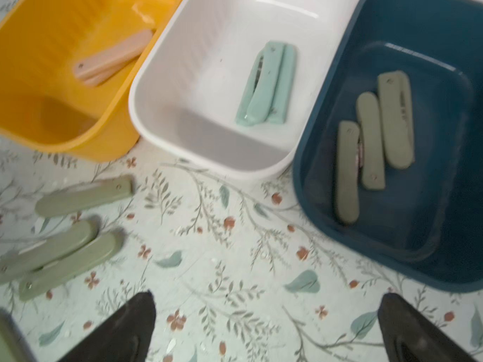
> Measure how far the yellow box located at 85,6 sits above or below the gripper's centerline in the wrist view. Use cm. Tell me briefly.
Move 13 centimeters up.
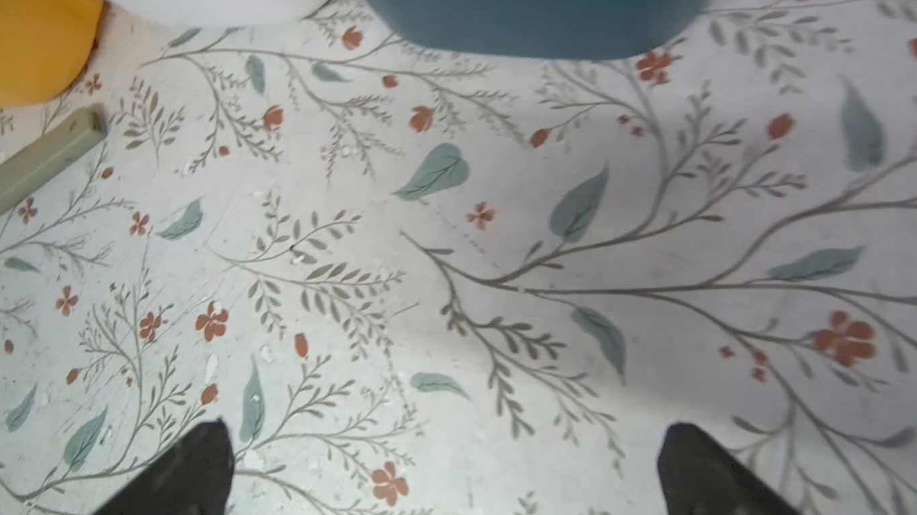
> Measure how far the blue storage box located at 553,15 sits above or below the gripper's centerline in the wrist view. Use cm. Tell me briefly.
Move 7 centimeters up.
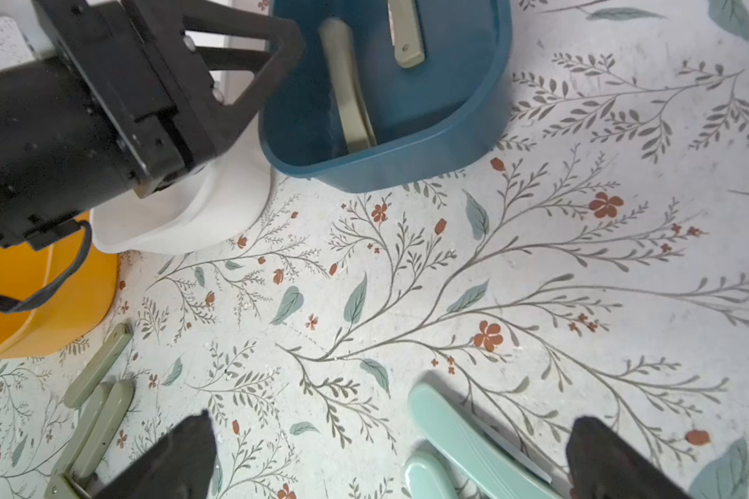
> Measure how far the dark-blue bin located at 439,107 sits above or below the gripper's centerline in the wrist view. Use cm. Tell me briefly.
Move 4 centimeters up.
